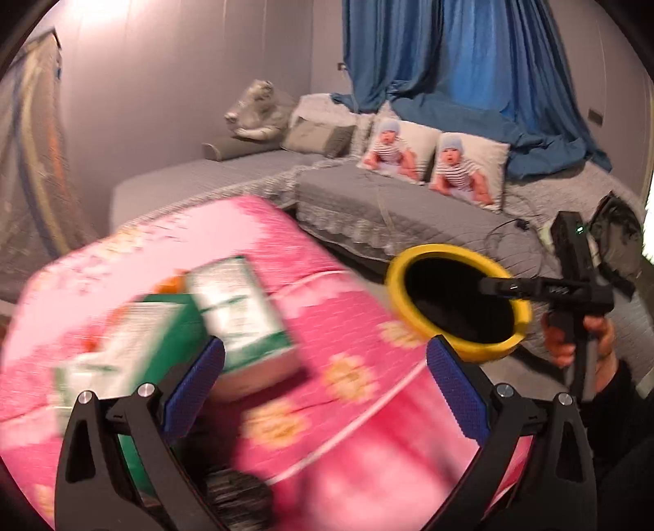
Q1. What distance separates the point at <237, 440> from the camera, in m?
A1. 0.168 m.

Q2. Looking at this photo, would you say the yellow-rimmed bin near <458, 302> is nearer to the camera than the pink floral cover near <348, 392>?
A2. No.

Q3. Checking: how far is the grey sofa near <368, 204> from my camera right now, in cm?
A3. 99.3 cm.

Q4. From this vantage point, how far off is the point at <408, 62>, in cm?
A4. 131.4 cm.

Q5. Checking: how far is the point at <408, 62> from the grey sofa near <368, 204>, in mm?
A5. 1346 mm.

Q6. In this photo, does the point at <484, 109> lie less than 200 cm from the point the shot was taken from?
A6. Yes.

